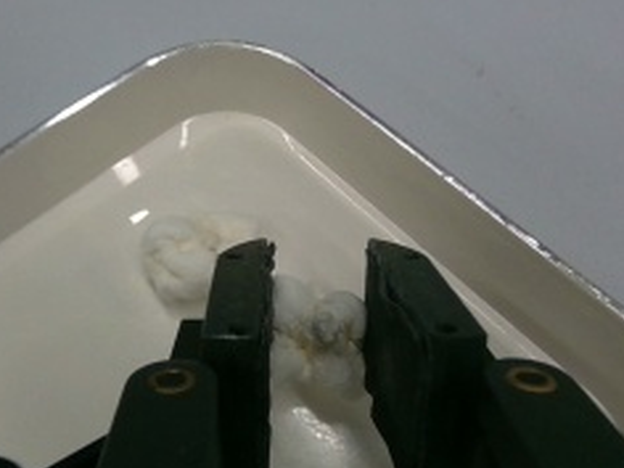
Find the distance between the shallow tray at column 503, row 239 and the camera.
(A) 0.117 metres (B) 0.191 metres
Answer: (A) 0.117 metres
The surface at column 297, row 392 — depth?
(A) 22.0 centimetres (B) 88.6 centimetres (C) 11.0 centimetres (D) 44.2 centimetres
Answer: (C) 11.0 centimetres
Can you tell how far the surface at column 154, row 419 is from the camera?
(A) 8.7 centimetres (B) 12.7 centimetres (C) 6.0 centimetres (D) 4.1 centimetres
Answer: (C) 6.0 centimetres
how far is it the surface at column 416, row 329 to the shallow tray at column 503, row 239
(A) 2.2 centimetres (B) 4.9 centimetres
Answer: (B) 4.9 centimetres
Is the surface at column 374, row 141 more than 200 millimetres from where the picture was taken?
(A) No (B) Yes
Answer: (A) No
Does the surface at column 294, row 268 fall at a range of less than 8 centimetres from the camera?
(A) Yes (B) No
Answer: (B) No
